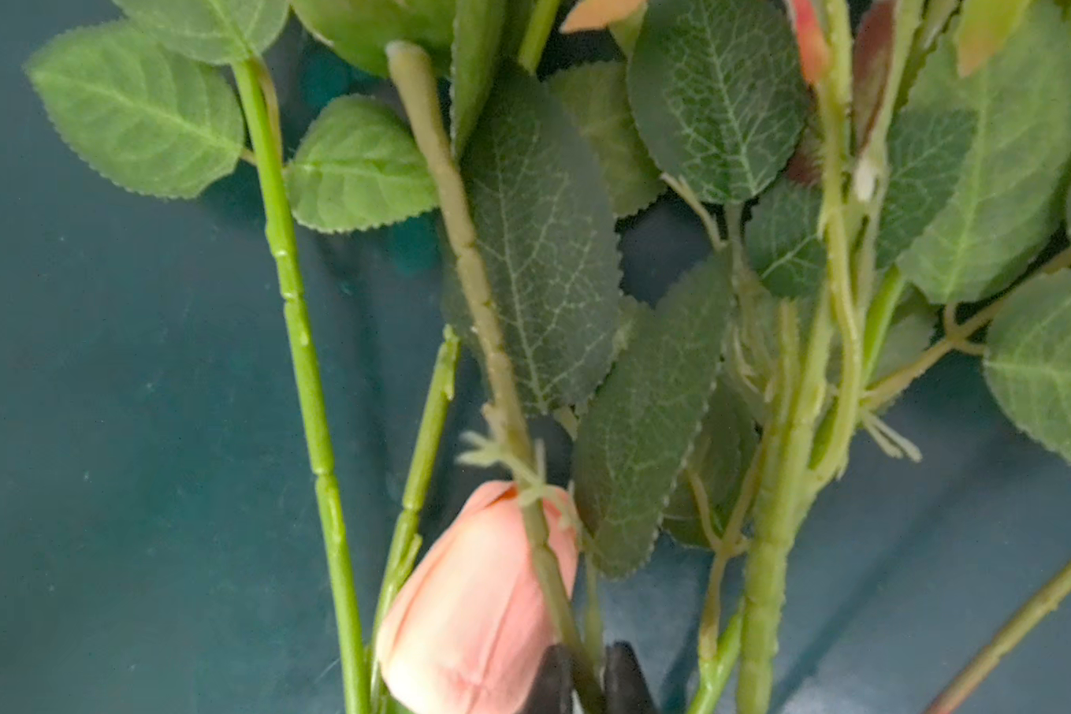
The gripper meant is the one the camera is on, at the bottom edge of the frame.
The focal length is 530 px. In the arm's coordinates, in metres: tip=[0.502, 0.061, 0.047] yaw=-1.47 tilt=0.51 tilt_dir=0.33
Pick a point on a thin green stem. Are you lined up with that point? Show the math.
Thin green stem: pixel (485, 324)
Spot straight below the gripper: (576, 681)
Offset right in the image: about -0.019 m
Offset up in the image: about 0.061 m
Image right, in the arm's axes = (cos(yaw), sin(yaw)) = (cos(-1.47), sin(-1.47)) = (0.101, -0.995)
Image up, in the arm's axes = (-sin(yaw), cos(yaw)) = (0.995, 0.101)
Move = offset right * image right + offset up * image up = -0.019 * (0.101, -0.995) + 0.061 * (0.995, 0.101) = (0.059, 0.025) m
New position = tip + move = (0.502, 0.061) + (0.059, 0.025) = (0.561, 0.086) m
Distance to move = sqrt(0.059^2 + 0.025^2) = 0.064 m
Lined up (within 0.02 m)? 0.064 >= 0.02, so no
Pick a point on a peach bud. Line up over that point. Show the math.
Peach bud: pixel (475, 612)
Spot straight below the gripper: (576, 681)
Offset right in the image: about -0.020 m
Offset up in the image: about 0.010 m
Image right, in the arm's axes = (cos(yaw), sin(yaw)) = (cos(-1.47), sin(-1.47)) = (0.101, -0.995)
Image up, in the arm's axes = (-sin(yaw), cos(yaw)) = (0.995, 0.101)
Move = offset right * image right + offset up * image up = -0.020 * (0.101, -0.995) + 0.010 * (0.995, 0.101) = (0.008, 0.021) m
New position = tip + move = (0.502, 0.061) + (0.008, 0.021) = (0.510, 0.082) m
Distance to move = sqrt(0.008^2 + 0.021^2) = 0.022 m
Lined up already (within 0.02 m)? 0.022 >= 0.02, so no
